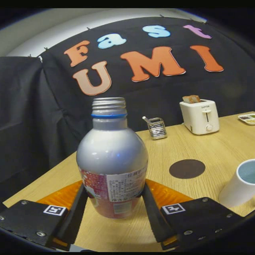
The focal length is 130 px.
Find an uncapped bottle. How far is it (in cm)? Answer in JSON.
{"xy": [112, 157], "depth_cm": 9.6}
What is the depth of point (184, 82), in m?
0.700
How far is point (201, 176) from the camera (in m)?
0.251
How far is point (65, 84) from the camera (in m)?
1.104
